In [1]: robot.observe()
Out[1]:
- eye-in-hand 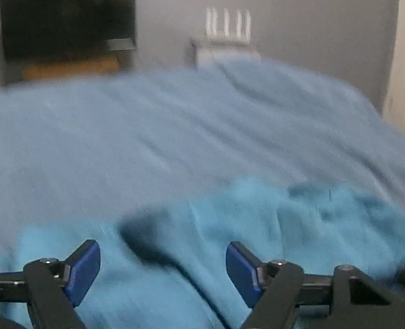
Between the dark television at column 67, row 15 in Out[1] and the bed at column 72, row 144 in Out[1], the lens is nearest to the bed.
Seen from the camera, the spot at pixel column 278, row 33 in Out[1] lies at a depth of 1887 millimeters.
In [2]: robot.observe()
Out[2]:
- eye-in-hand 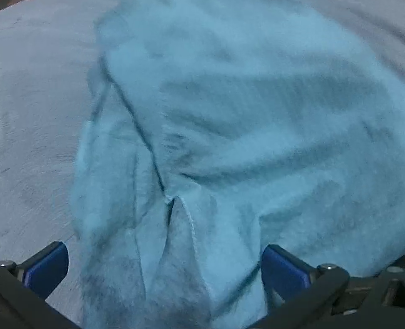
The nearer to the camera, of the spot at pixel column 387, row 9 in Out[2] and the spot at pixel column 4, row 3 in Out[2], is the spot at pixel column 387, row 9 in Out[2].
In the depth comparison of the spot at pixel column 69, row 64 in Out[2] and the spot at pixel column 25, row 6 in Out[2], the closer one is the spot at pixel column 69, row 64 in Out[2].
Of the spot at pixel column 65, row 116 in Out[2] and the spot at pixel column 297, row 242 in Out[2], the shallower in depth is the spot at pixel column 297, row 242 in Out[2].
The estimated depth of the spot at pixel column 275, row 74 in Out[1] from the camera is 838 millimeters.
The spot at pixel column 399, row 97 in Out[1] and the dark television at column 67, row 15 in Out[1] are 2502 millimeters apart.
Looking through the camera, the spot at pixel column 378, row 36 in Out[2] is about 342 millimeters away.
